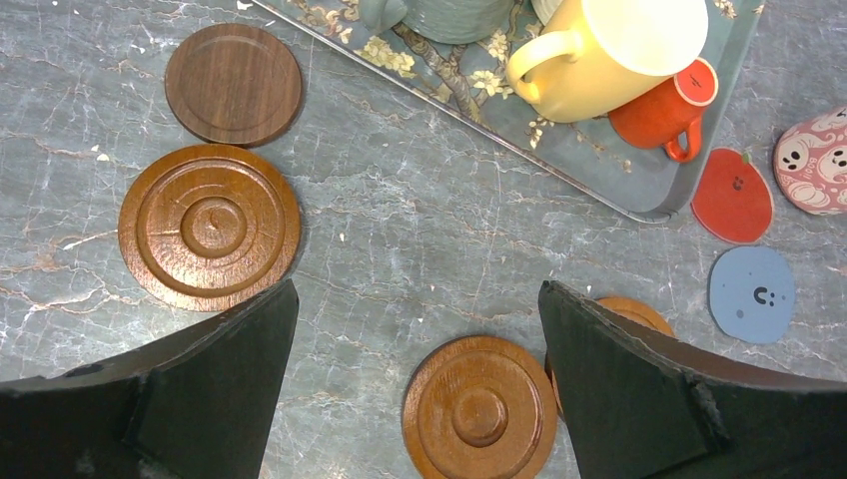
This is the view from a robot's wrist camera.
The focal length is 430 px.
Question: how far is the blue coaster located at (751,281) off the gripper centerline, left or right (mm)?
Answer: 279 mm to the right, more or less.

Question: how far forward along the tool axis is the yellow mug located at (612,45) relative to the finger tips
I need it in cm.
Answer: Roughly 15.2 cm.

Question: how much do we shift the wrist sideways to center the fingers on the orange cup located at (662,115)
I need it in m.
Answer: 0.179 m to the right.

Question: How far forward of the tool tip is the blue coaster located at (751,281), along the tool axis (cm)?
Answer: Roughly 11.9 cm.

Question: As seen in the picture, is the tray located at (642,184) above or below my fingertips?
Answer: The tray located at (642,184) appears above the fingertips in the picture.

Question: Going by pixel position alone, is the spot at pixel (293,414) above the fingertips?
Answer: No.

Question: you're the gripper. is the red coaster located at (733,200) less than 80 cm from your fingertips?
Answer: Yes.

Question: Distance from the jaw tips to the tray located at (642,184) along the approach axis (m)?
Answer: 0.175 m ahead.

